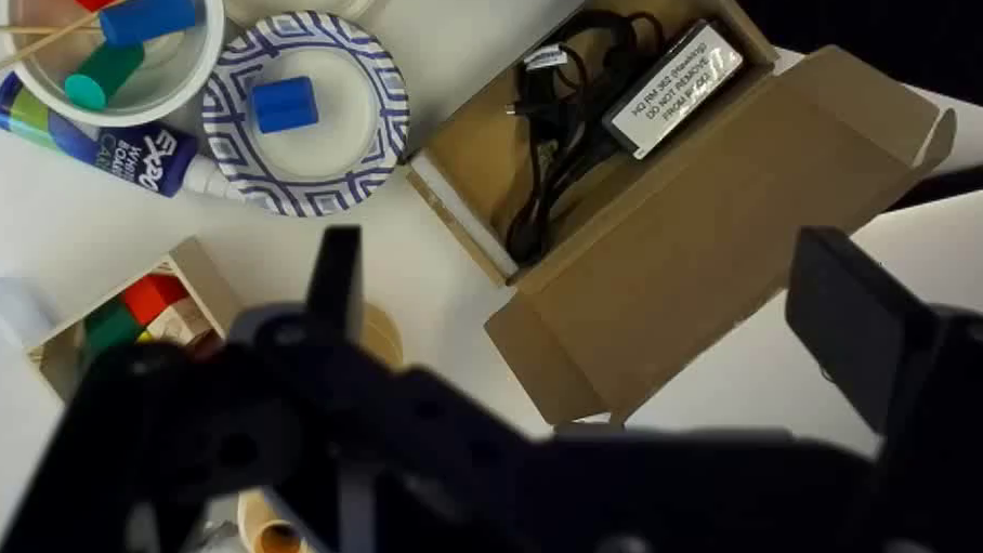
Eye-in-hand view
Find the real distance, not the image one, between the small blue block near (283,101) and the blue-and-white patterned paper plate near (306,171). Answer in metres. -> 0.063 metres
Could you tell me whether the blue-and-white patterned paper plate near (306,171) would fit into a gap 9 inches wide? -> Yes
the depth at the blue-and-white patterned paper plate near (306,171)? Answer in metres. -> 0.627 metres
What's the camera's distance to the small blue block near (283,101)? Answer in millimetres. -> 596 millimetres
